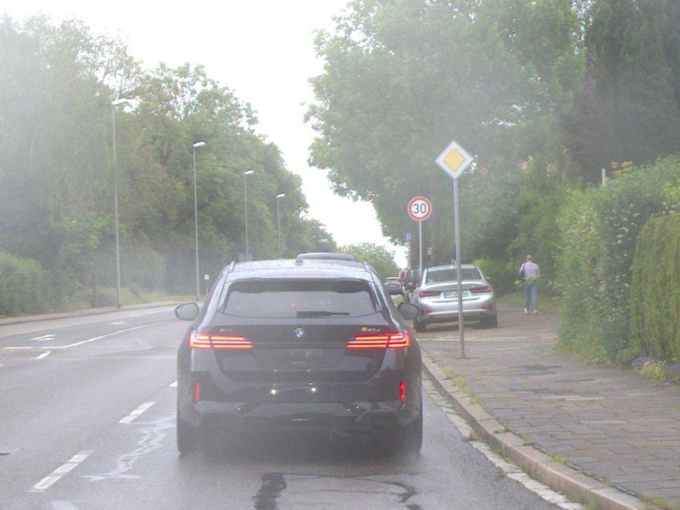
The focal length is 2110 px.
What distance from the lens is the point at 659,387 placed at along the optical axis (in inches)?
878

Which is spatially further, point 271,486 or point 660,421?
point 660,421

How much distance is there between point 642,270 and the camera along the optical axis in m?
26.4

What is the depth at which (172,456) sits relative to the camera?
15013 millimetres

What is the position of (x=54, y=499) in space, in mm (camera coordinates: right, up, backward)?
(-1813, -1540, -13367)

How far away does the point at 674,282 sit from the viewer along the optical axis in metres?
23.9

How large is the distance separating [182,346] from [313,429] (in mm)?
1110

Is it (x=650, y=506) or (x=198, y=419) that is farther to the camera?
(x=198, y=419)

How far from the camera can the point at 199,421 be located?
15091mm

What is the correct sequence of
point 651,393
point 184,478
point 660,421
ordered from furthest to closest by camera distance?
point 651,393 > point 660,421 > point 184,478

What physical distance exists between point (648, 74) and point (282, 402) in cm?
4102

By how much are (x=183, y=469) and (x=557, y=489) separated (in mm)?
2758

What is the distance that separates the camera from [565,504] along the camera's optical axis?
13331 mm

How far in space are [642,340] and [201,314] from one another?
40.6 ft

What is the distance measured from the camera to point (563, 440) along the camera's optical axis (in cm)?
1626

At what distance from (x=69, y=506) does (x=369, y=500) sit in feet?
8.89

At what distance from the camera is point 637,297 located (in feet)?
87.5

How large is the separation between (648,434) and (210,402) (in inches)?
144

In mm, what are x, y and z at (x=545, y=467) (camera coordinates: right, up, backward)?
(1456, -1501, -14970)

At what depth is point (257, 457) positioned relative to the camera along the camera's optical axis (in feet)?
49.3

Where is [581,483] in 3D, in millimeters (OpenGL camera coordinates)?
(1549, -1459, -13563)

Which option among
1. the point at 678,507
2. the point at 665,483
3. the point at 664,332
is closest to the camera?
the point at 678,507
